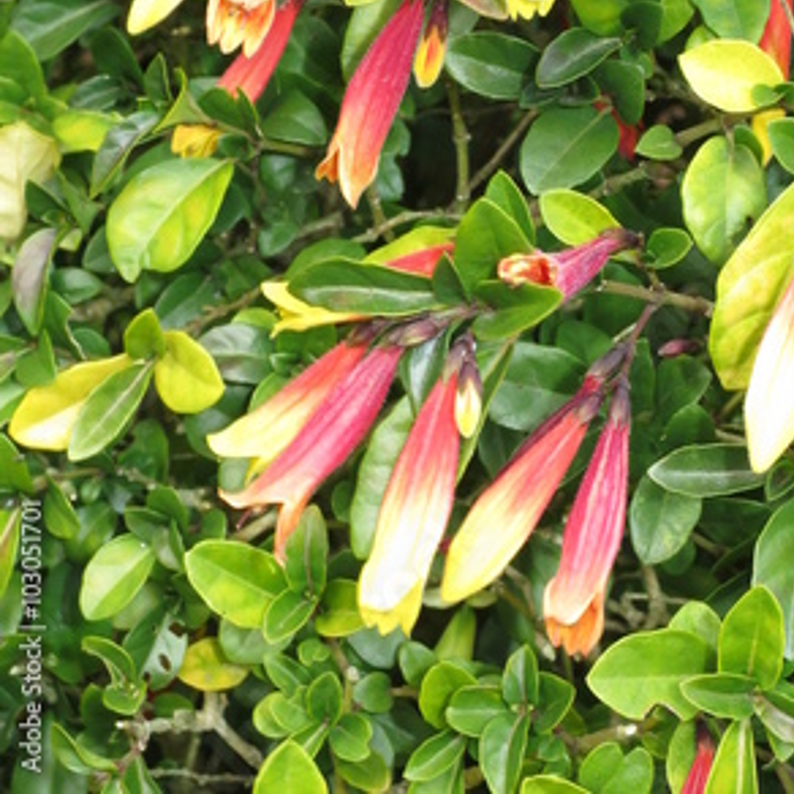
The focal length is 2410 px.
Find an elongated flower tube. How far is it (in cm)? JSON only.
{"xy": [414, 509], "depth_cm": 27.2}
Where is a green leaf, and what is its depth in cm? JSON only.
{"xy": [760, 278], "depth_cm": 28.6}
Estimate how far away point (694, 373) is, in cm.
31.1
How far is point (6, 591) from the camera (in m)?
0.333
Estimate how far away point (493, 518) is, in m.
0.280
